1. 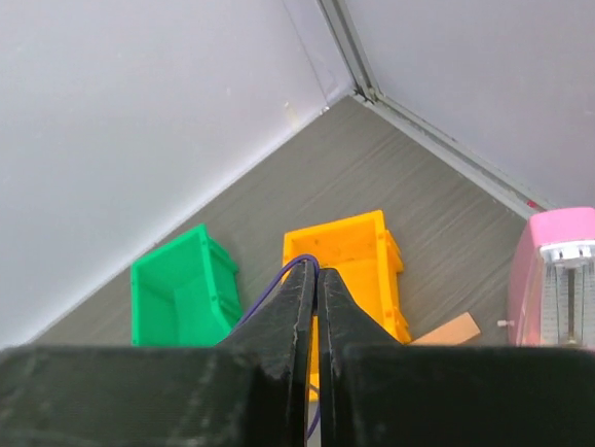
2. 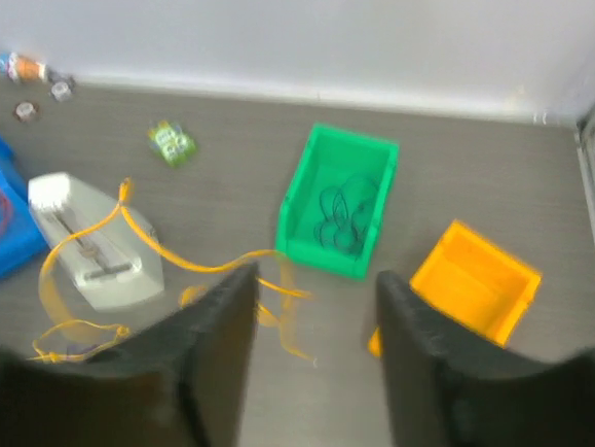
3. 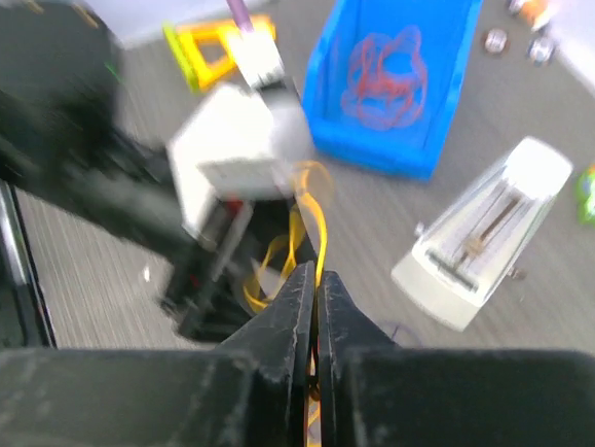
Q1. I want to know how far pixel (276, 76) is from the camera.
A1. 0.207 m, roughly.

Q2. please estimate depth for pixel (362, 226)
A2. Looks like 0.486 m.

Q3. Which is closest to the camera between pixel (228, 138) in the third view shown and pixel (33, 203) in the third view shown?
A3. Should be pixel (228, 138) in the third view shown.

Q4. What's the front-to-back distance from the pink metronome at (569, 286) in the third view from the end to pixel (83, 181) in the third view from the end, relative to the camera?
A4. About 0.394 m.

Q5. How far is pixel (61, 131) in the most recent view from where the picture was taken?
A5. I'd estimate 0.198 m.

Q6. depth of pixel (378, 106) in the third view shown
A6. Around 0.548 m.

